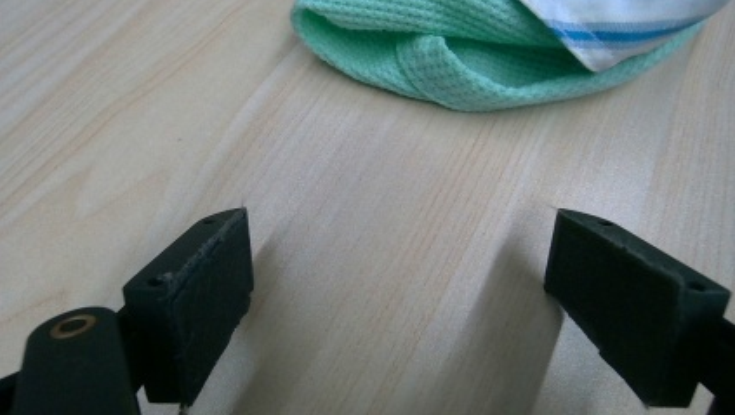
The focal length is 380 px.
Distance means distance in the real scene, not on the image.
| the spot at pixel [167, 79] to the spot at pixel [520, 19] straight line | 11 cm |
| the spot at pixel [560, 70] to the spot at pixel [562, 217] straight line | 6 cm |
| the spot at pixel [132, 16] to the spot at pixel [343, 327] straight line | 14 cm |
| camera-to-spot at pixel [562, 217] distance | 8 cm |
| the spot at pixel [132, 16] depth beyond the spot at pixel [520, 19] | 3 cm |
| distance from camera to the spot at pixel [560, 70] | 12 cm |
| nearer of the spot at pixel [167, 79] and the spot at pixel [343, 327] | the spot at pixel [343, 327] |
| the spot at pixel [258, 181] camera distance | 11 cm |
